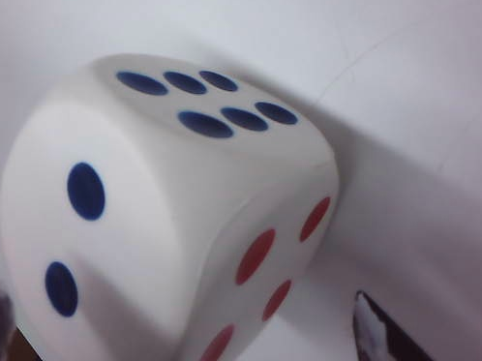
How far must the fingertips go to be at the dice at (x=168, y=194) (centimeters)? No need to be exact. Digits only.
2
